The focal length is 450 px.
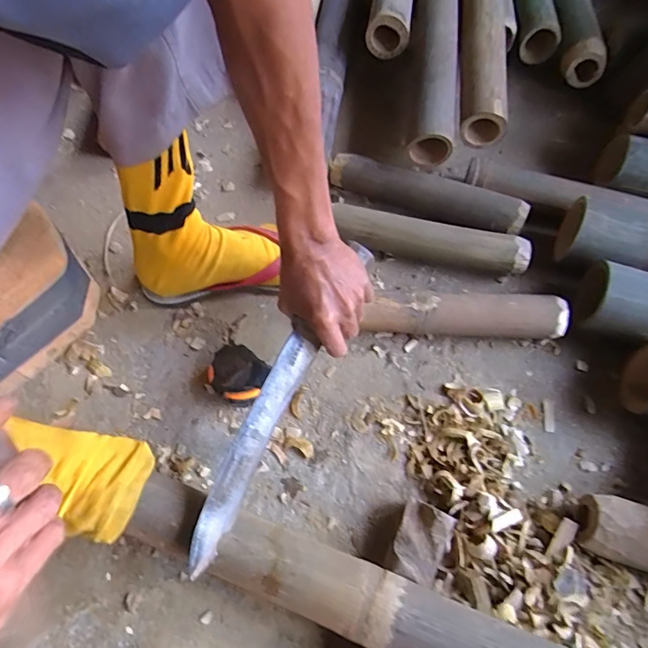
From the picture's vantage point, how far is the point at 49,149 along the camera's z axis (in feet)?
1.230

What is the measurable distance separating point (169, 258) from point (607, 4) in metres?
0.885

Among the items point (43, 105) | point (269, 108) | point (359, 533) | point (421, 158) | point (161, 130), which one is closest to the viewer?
point (269, 108)

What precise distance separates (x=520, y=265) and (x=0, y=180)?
1.664ft

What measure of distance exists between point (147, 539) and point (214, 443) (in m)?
0.117

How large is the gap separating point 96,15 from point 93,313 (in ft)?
1.226

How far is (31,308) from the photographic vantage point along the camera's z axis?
45.2 centimetres

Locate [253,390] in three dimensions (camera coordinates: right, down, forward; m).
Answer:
(-0.074, 0.070, 0.468)

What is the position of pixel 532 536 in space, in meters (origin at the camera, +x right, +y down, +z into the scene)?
(0.190, 0.194, 0.409)

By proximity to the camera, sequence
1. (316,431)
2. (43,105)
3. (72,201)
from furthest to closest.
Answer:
(72,201)
(316,431)
(43,105)

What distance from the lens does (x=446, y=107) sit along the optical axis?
0.554 metres

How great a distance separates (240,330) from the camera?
1.751 ft

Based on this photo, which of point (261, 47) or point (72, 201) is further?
point (72, 201)

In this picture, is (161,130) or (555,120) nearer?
(161,130)

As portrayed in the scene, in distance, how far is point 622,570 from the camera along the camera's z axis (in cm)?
40.5

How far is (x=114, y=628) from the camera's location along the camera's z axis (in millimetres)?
402

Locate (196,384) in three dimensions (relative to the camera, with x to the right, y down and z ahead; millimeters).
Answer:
(-144, 68, 505)

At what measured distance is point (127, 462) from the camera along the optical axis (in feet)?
1.290

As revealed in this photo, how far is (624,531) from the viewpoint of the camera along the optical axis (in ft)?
1.254

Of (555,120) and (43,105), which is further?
(555,120)

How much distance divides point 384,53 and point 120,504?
65.1 centimetres

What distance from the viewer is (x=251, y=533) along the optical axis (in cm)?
37.4

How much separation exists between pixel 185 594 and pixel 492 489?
30.6cm
